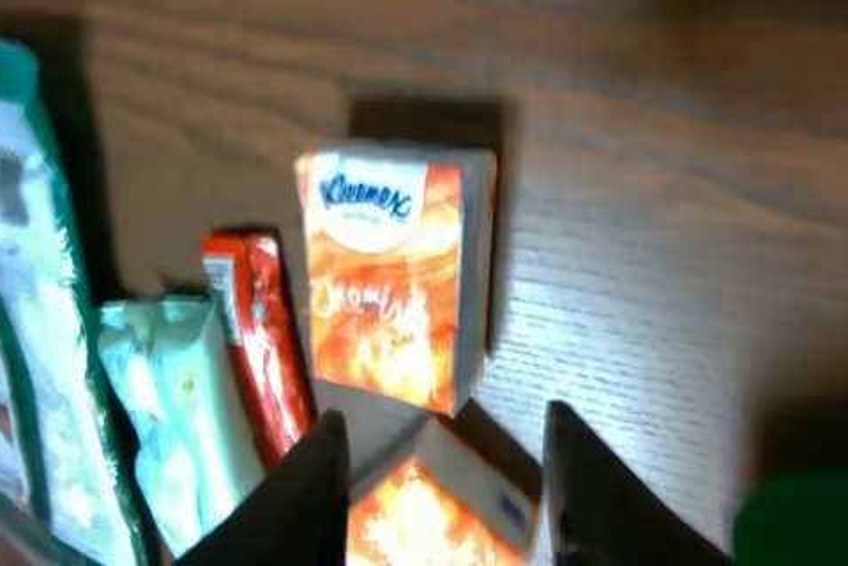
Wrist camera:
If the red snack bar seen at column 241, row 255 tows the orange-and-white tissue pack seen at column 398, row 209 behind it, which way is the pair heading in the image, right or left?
Left
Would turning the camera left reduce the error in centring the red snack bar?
Yes
